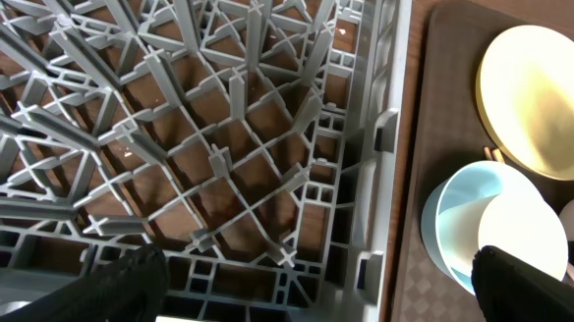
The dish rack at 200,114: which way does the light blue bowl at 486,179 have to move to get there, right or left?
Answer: Left
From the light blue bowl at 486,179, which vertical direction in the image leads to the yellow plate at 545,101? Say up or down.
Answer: Up
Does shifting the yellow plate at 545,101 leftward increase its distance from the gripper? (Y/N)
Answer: N
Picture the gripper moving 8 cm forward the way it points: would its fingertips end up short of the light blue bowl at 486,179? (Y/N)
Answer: Y
